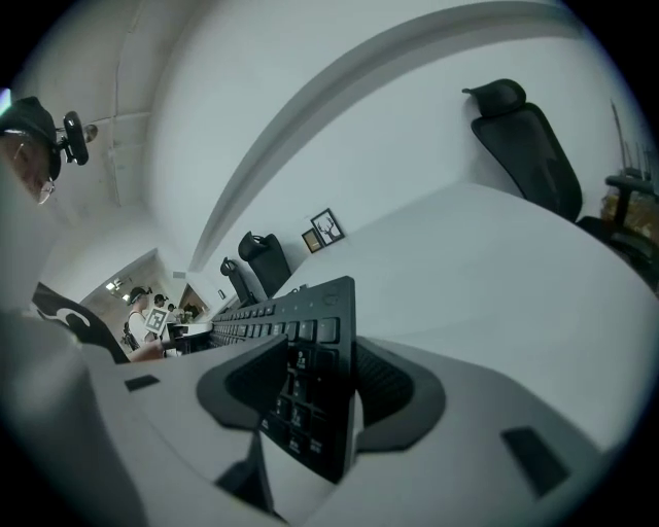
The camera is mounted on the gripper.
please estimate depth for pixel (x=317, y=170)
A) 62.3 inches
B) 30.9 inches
B) 30.9 inches
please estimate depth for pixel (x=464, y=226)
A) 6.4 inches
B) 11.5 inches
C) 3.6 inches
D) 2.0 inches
B) 11.5 inches
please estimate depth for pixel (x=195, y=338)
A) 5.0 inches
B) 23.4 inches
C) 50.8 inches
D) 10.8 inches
D) 10.8 inches
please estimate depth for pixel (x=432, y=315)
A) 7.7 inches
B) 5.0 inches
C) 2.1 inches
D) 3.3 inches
A) 7.7 inches
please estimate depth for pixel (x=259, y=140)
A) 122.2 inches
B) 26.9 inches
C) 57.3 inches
B) 26.9 inches
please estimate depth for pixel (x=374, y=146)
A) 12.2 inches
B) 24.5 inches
B) 24.5 inches
